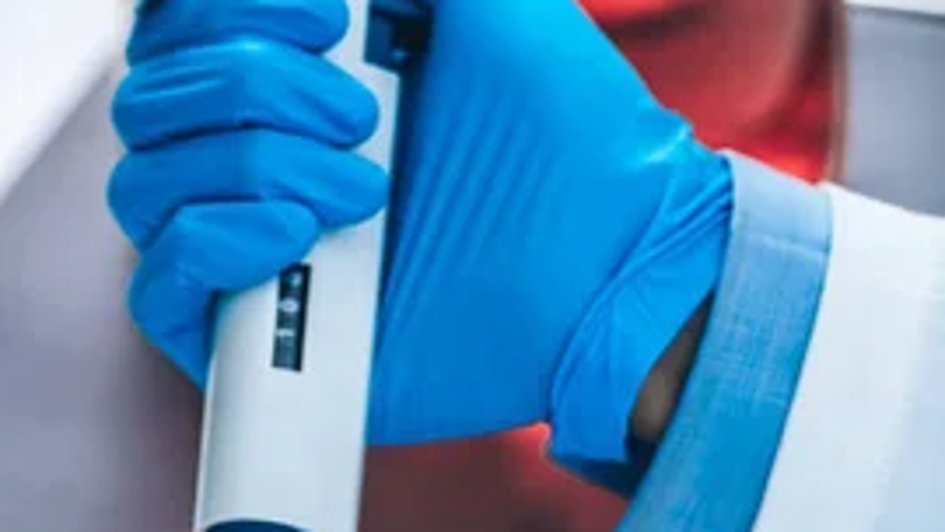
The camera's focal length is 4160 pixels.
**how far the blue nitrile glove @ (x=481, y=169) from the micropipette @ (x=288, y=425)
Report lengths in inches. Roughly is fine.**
4 inches.

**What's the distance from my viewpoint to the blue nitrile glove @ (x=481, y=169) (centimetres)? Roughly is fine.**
94 centimetres.

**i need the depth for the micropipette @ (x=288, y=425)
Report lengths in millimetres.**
873 millimetres.

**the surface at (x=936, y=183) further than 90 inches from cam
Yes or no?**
No.

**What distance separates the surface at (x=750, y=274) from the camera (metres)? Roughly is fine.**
0.94 metres.

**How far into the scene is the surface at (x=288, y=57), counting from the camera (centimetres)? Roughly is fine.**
90 centimetres.

